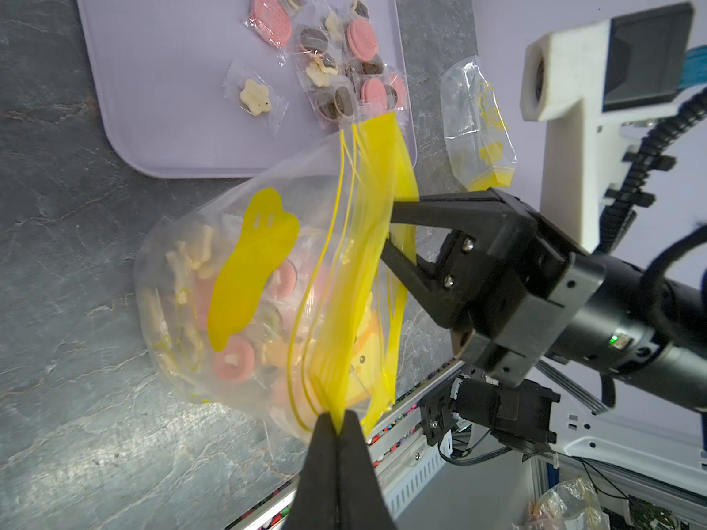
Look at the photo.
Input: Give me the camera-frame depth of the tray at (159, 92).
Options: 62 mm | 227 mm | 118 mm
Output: 227 mm
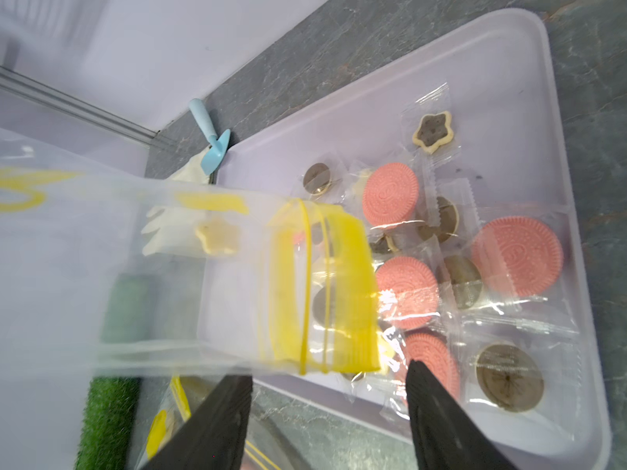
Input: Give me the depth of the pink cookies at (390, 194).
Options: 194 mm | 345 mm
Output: 194 mm
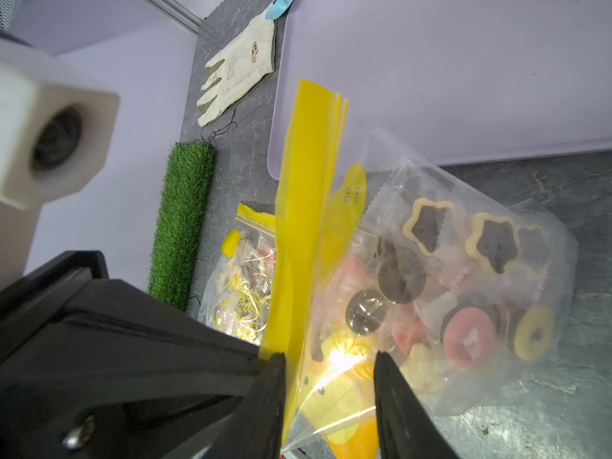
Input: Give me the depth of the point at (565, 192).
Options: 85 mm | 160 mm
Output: 160 mm
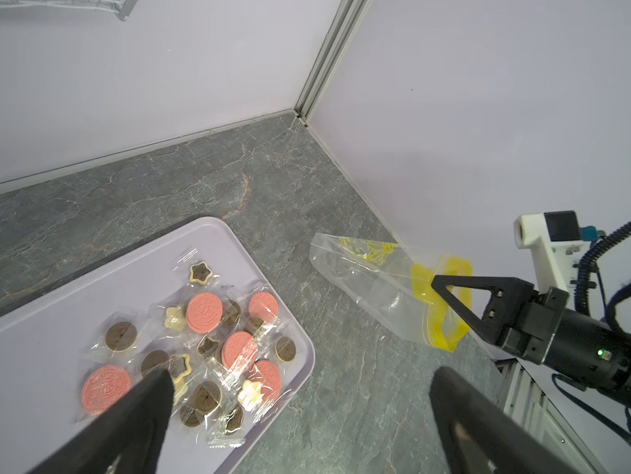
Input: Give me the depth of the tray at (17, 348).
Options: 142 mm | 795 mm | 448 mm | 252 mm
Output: 252 mm
